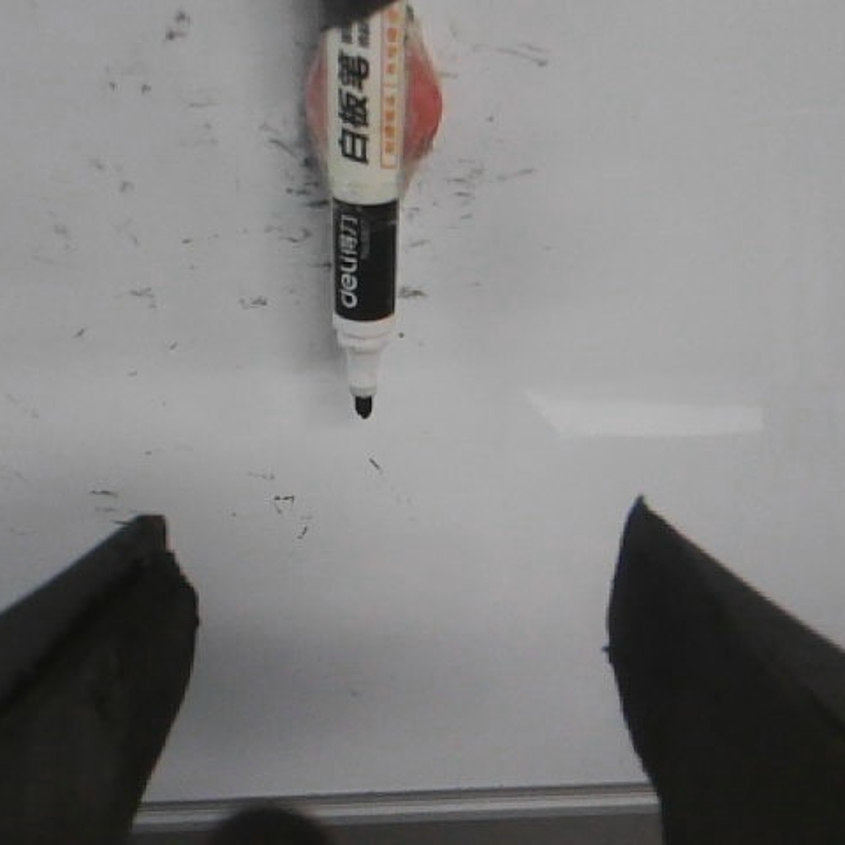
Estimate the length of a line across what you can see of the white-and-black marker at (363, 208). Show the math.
Actual size ~ 1.3 cm
Edges: (333, 208), (396, 208)
Size in the image = 396 - 333 = 63 px
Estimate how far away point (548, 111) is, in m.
0.187
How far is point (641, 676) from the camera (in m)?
0.106
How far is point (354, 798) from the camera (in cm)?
31.3
